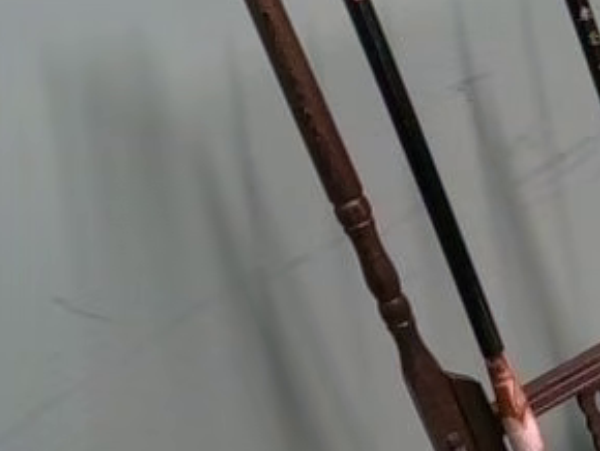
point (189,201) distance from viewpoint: 0.361 meters
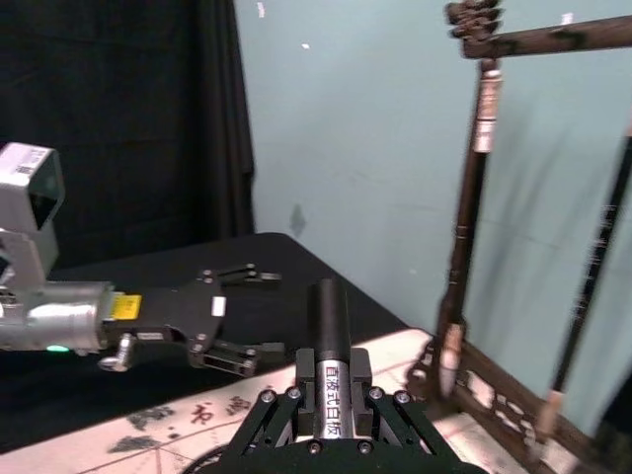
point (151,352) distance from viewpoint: 0.474 meters
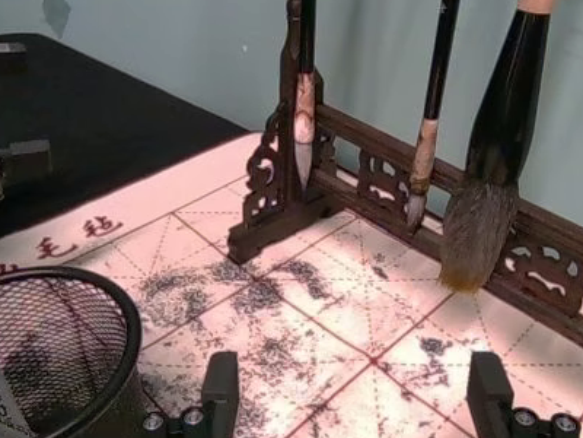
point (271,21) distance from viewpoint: 0.474 meters
